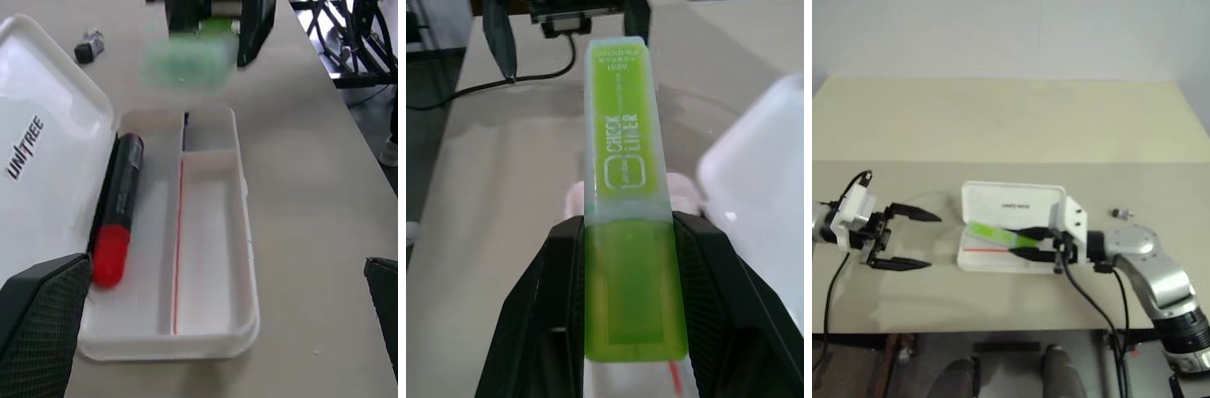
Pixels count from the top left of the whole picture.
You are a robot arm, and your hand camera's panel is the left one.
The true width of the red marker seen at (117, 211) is 15 millimeters.
